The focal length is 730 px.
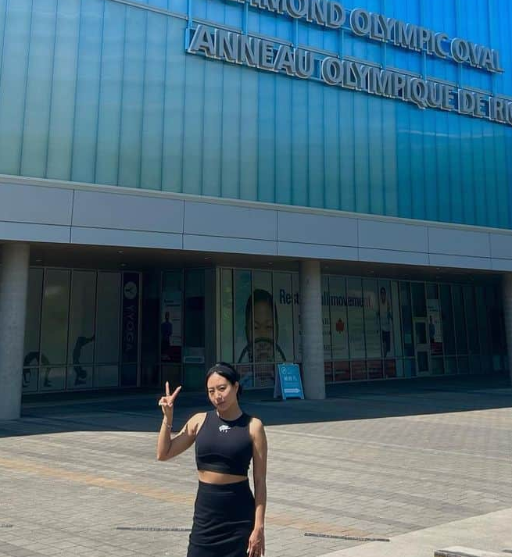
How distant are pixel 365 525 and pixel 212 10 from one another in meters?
18.4

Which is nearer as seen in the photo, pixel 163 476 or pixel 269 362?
pixel 163 476

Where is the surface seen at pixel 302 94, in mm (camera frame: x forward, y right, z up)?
(25170, 1621, 6406)

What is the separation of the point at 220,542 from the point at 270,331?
2438cm

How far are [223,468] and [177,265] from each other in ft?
74.9

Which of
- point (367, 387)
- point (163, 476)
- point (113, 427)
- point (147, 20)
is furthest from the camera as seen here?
point (367, 387)

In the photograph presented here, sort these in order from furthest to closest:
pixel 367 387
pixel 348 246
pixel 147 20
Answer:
pixel 367 387, pixel 348 246, pixel 147 20

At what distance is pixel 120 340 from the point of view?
2862 centimetres

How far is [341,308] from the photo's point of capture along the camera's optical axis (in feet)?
106

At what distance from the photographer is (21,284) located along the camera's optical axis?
19.1m

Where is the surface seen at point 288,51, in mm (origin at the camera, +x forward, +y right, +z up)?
(24828, 1123, 7786)

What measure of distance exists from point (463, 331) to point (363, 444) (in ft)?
81.9

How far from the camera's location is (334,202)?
25.6 m

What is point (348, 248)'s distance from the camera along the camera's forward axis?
25133 mm

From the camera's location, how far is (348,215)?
25.3 metres

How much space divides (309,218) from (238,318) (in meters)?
5.36

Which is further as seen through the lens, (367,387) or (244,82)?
(367,387)

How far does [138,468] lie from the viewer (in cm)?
1233

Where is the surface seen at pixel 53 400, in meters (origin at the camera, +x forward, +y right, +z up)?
(23.98, -6.70, -4.03)

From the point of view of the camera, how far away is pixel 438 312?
37.3 m

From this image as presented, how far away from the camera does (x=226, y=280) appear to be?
89.3 feet

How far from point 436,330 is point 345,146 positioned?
1452cm

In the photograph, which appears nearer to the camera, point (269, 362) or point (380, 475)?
point (380, 475)
